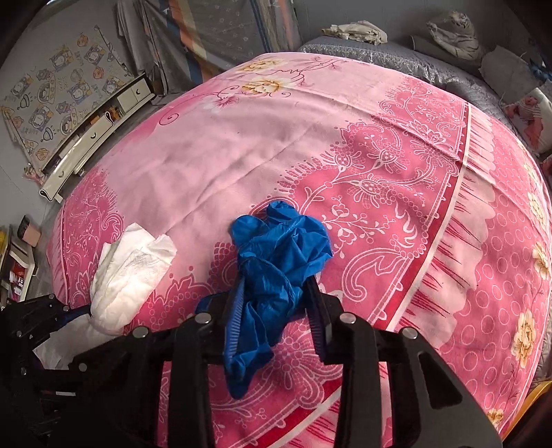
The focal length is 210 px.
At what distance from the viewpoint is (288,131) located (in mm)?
218

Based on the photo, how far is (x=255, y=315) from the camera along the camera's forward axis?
0.327ft

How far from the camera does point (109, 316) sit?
0.333 feet

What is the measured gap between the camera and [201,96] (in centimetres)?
32.4

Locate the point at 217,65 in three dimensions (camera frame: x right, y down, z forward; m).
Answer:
(-0.586, -1.590, 1.627)

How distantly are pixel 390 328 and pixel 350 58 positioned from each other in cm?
136.5

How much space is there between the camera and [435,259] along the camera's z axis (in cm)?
12.2

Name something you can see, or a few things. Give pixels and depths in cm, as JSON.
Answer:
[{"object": "crumpled blue plastic glove", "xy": [276, 261], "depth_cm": 11.5}, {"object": "pink floral bedspread", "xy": [345, 145], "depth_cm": 19.5}]

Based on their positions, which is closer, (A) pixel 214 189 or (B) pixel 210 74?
(A) pixel 214 189

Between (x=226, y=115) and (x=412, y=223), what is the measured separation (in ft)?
0.852

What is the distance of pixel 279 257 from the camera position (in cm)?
11.6

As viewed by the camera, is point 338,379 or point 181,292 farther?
point 181,292

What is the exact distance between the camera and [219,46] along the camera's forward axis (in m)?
1.432

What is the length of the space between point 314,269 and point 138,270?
11.6 centimetres

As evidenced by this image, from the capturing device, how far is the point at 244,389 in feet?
0.276

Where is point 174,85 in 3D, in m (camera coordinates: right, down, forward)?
(-1.236, -1.694, 1.962)

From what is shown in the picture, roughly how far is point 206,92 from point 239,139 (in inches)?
8.34

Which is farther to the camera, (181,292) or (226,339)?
(181,292)
